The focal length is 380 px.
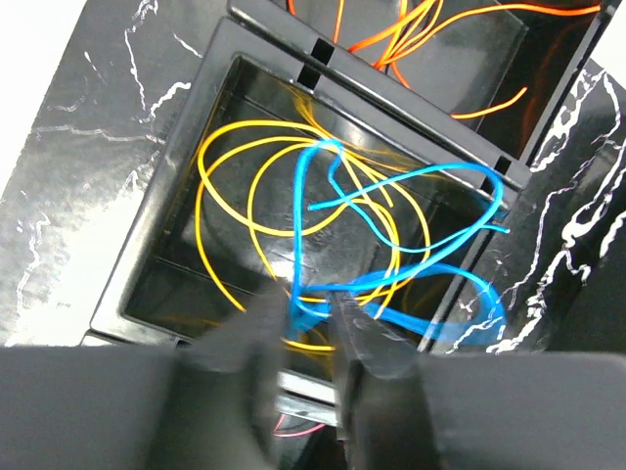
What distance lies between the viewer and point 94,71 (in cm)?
18.6

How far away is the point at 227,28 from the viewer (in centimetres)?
12.6

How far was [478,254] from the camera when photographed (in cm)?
21.4

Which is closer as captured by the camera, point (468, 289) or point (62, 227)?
point (62, 227)

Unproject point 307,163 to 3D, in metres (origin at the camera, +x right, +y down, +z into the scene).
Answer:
(-0.004, -0.043, 0.218)

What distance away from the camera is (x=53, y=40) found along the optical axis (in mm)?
182

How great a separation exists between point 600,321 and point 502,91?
160mm

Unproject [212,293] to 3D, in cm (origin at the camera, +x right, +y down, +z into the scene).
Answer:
(-5.6, 3.0, 21.1)

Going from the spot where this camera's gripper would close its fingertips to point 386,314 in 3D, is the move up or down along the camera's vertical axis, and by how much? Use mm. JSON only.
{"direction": "down", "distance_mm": 29}

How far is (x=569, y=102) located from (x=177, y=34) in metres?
0.250

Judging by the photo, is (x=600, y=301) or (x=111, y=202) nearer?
(x=111, y=202)

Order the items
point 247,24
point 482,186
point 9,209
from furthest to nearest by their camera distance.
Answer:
point 9,209, point 482,186, point 247,24

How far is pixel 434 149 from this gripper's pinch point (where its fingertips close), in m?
0.075

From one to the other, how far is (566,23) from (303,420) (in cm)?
28.6

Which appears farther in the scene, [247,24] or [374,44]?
[374,44]

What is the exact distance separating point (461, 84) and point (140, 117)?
7.30 inches

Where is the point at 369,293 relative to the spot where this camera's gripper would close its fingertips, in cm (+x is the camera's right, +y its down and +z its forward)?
(3.7, 1.5, 9.3)

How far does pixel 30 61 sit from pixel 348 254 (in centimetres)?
19.3

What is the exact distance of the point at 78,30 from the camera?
0.595 feet

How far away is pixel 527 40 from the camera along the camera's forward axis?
0.227 metres

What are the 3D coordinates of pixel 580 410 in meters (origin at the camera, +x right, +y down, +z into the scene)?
(0.022, 0.014, 0.032)

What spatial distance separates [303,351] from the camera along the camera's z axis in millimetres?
178

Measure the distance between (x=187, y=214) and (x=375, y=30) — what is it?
14.6 centimetres

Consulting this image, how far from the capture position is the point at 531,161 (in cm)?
20.6

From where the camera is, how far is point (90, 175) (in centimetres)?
19.6

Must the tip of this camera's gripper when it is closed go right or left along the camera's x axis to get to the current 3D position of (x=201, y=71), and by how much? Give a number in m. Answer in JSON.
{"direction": "left", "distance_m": 0.036}

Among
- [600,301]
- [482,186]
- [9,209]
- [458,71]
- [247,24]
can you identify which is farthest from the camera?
[600,301]
